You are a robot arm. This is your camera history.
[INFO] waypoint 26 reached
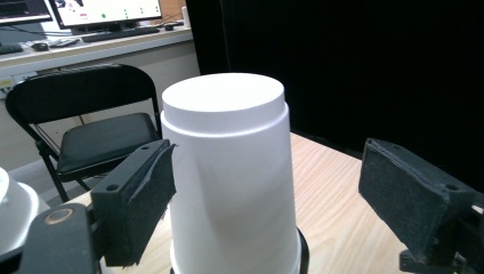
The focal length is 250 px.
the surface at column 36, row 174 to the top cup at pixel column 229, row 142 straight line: 160.4 cm
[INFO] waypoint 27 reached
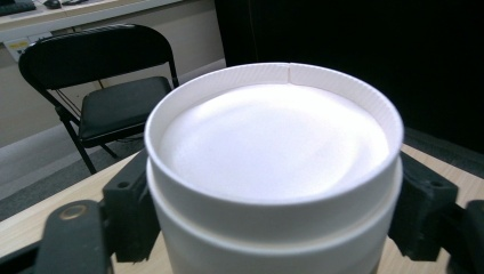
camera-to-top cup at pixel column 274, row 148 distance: 7.6 cm
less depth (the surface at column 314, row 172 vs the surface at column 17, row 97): the surface at column 314, row 172
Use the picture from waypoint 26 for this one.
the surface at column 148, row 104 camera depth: 158.9 cm
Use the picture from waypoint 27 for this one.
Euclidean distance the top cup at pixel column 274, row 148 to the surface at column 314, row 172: 1.4 cm
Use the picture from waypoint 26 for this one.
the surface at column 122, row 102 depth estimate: 90.4 cm
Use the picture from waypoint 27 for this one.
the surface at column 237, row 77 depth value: 10.3 cm
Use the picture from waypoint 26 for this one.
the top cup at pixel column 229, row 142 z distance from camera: 10.9 cm
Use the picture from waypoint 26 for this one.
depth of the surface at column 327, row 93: 115.6 cm
